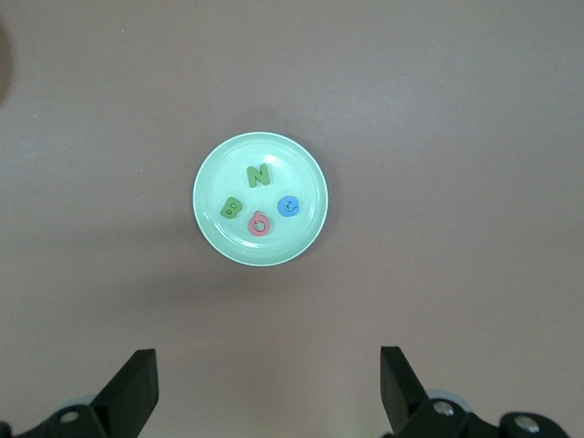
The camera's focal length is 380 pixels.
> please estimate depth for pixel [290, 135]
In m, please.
About 0.564 meters from the camera.
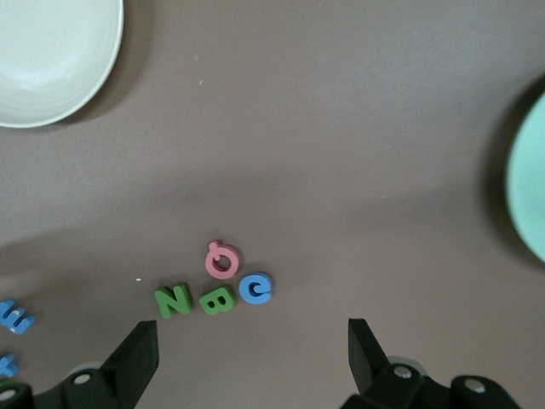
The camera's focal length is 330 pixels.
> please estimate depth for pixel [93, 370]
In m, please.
About 0.111 meters from the camera.
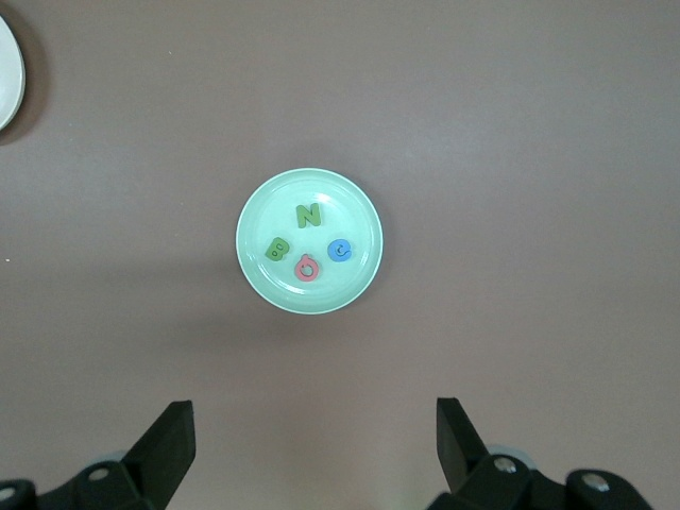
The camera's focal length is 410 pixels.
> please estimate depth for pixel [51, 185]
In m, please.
About 0.576 meters from the camera.
